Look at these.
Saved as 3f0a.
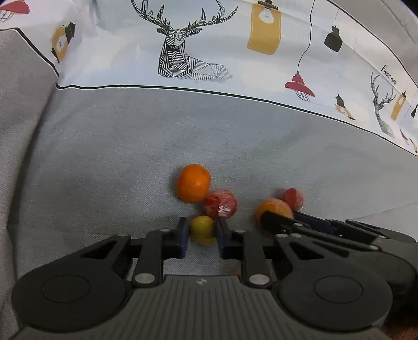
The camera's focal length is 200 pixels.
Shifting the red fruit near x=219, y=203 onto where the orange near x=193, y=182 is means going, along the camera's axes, 2 cm left, 2 cm up and 0 cm back.
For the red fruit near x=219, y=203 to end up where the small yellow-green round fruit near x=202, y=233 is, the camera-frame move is 2 cm left, 2 cm down and 2 cm back.
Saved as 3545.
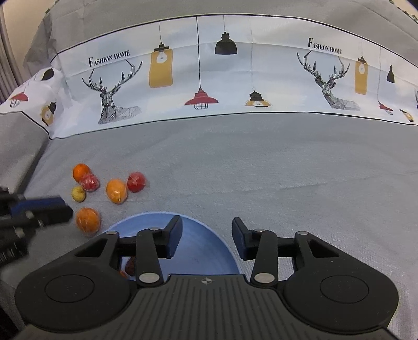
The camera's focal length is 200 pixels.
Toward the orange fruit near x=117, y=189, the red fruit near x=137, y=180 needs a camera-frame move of 3 cm left, 1 cm down and 2 cm back.
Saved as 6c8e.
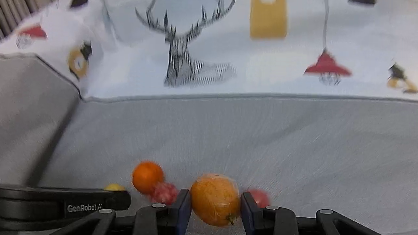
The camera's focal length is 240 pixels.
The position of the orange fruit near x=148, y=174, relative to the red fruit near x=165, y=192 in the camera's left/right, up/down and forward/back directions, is 2 cm left, 2 cm up and 1 cm forward.
